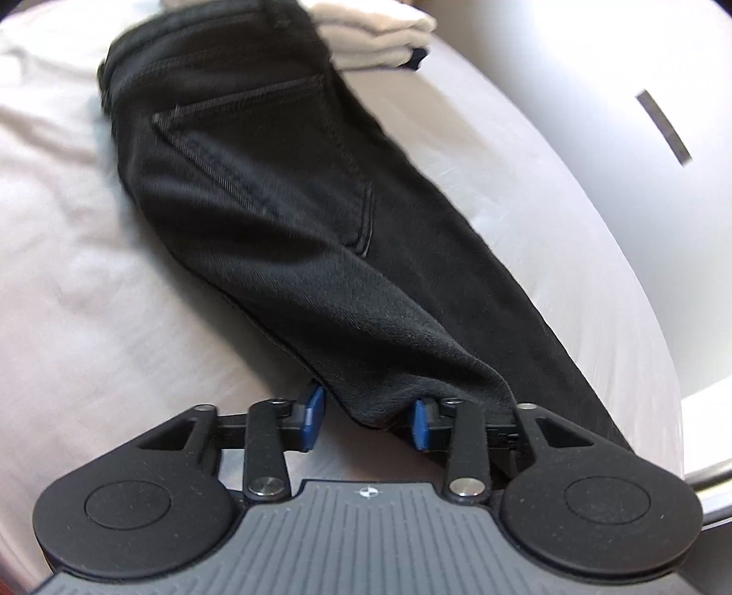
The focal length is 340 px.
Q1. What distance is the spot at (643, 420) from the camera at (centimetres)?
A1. 46.2

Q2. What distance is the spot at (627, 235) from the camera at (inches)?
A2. 56.5

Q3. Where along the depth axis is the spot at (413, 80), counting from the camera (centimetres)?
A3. 47.1

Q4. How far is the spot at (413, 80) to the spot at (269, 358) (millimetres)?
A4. 515

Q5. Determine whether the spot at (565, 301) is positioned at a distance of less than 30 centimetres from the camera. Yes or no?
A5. no

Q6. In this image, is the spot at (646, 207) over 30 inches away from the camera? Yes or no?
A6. yes

